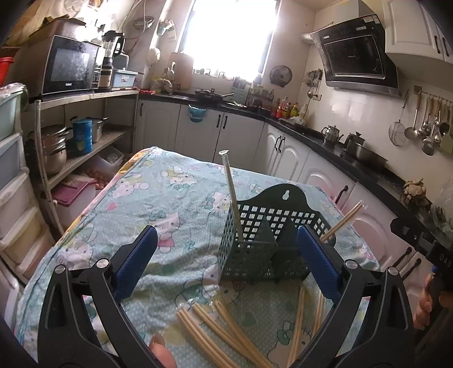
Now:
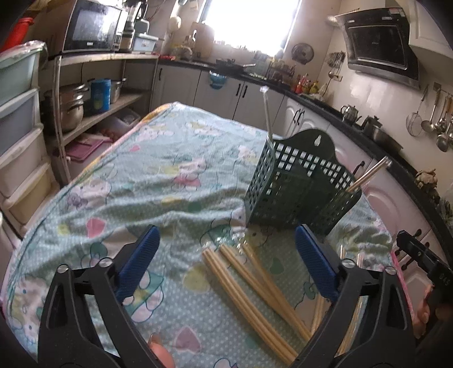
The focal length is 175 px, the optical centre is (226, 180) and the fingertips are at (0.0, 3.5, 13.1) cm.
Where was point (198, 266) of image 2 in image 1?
[174, 324]
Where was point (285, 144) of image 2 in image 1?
[251, 204]
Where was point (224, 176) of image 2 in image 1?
[197, 232]
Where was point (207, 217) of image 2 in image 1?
[180, 279]
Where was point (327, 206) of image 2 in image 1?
[299, 258]
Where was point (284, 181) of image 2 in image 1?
[248, 247]
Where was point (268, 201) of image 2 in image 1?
[238, 258]
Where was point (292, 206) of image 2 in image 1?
[261, 264]
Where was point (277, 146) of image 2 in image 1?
[242, 208]
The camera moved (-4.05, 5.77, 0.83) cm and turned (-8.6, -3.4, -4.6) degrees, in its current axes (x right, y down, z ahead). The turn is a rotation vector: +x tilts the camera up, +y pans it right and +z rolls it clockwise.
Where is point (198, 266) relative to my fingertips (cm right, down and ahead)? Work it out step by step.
Match in image 1: (174, 324)
Lens distortion: too large to triangulate
Estimated depth ≈ 19.3 cm
Right of the camera ≈ -3.3 cm
Down from the camera ≈ 10.4 cm
Offset = (right, down, depth) - fingertips = (-3.3, 10.4, 19.3) - (0.0, 3.5, 13.1) = (-3.3, 6.9, 6.2) cm
Between the fingers? no
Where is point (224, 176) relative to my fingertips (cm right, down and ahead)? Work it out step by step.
Match in image 1: (197, 232)
Lens distortion: too large to triangulate
Estimated depth ≈ 35.1 cm
Right of the camera = (x - centre x) * depth / focal length = (224 - 226) * 35.1 / 175 = -0.4 cm
Down from the camera = (y - centre y) * depth / focal length = (176 - 180) * 35.1 / 175 = -0.8 cm
Offset = (right, down, depth) - fingertips = (-0.4, -0.8, 35.1) - (0.0, 3.5, 13.1) = (-0.4, -4.3, 22.0) cm
Between the fingers? no
